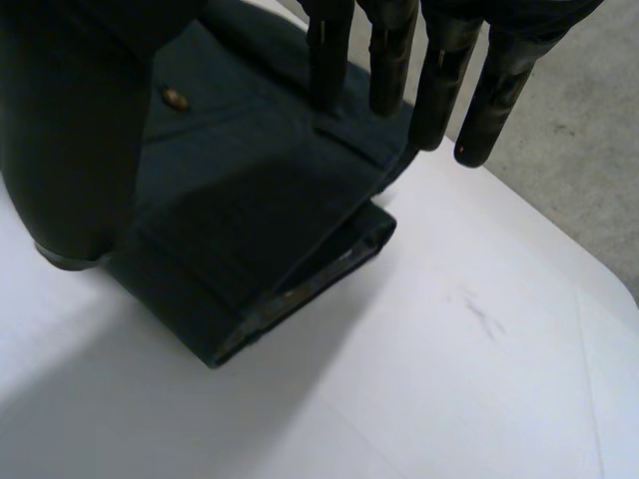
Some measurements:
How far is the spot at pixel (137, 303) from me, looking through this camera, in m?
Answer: The depth is 0.165 m.
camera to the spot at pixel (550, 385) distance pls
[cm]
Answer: The camera is 28.4 cm from the spot at pixel (550, 385).
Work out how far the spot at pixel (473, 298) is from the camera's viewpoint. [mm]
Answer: The spot at pixel (473, 298) sits about 308 mm away.
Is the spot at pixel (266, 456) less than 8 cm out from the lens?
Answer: No
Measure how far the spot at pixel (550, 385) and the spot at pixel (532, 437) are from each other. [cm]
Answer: It's about 6.3 cm.
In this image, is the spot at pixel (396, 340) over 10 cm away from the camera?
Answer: Yes
